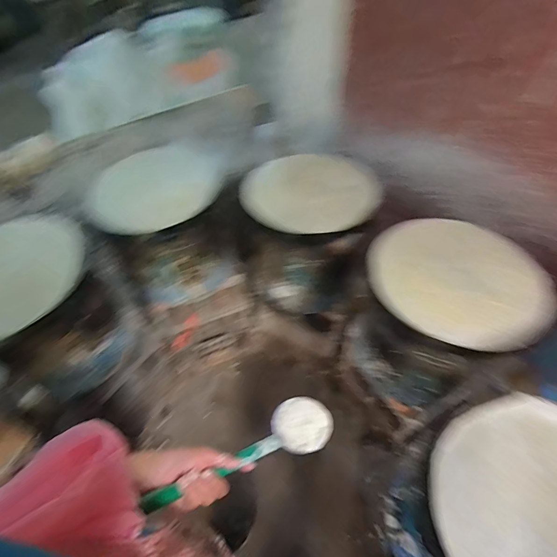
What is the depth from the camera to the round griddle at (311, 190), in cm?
102.3
